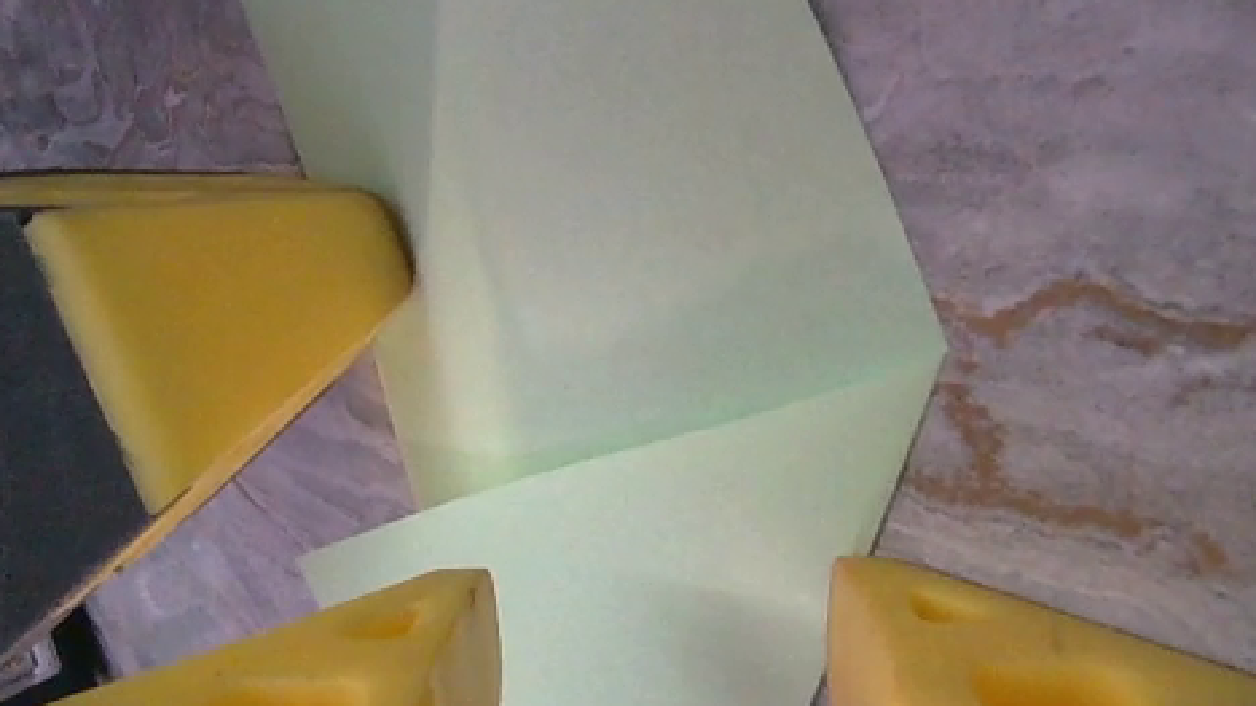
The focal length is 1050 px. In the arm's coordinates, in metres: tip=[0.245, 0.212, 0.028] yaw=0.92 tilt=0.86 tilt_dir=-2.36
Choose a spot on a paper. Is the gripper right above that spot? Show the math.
Paper: at (532, 20)
Spot straight below the gripper: (766, 550)
Offset right in the picture ≈ -0.031 m
Offset up in the picture ≈ 0.048 m
Picture right, in the arm's axes = (cos(yaw), sin(yaw)) = (cos(0.92), sin(0.92)) = (0.606, 0.796)
Picture up, in the arm's axes = (-sin(yaw), cos(yaw)) = (-0.796, 0.606)
Move = offset right × picture right + offset up × picture up = -0.031 × (0.606, 0.796) + 0.048 × (-0.796, 0.606) = (-0.057, 0.004) m
New position = tip + move = (0.245, 0.212) + (-0.057, 0.004) = (0.188, 0.216) m
Distance to move = √((-0.057)² + 0.004²) = 0.057 m
Lined up (within 0.02 m)? 0.057 ≥ 0.02, so no
